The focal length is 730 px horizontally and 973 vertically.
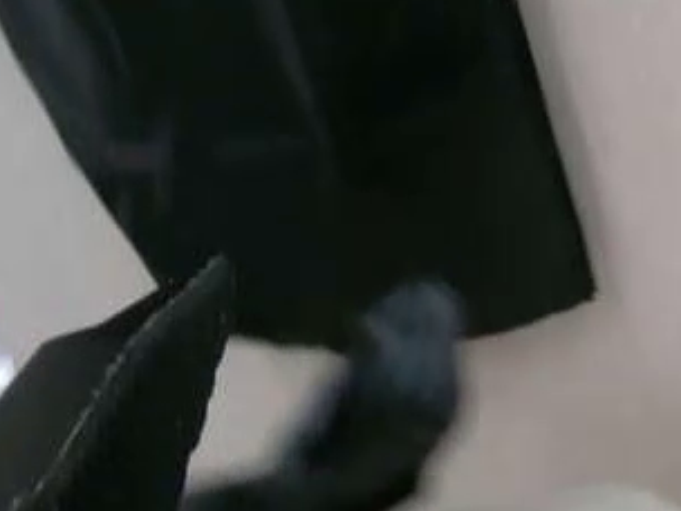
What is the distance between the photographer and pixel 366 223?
0.392m

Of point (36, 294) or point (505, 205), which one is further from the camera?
point (36, 294)

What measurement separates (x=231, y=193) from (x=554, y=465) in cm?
25.0

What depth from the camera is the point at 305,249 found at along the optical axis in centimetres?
43.0

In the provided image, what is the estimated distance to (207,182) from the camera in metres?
0.441

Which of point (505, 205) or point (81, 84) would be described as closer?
point (505, 205)

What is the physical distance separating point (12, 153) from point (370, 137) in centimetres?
36.8

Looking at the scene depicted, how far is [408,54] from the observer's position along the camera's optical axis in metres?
0.323

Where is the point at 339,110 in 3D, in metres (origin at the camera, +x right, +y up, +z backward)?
(0.001, 0.053, -0.359)

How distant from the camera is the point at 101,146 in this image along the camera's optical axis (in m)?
0.472

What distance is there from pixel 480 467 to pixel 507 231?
22.1cm

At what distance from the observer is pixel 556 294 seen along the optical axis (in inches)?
14.20

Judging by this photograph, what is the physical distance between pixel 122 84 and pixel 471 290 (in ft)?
0.693

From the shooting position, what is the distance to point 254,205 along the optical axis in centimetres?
43.0

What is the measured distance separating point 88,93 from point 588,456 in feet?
1.138

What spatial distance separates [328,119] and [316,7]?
0.048 m

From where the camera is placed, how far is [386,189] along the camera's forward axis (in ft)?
1.224

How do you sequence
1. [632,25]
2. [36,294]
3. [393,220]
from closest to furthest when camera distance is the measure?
1. [632,25]
2. [393,220]
3. [36,294]

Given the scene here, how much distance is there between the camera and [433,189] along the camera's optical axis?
35.8cm

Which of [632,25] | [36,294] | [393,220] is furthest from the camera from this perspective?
[36,294]

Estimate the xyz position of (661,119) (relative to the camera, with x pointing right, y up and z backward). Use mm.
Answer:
(143, 46, -304)

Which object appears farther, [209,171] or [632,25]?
[209,171]

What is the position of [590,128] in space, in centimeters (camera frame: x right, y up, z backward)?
(11.7, 4.5, -32.7)
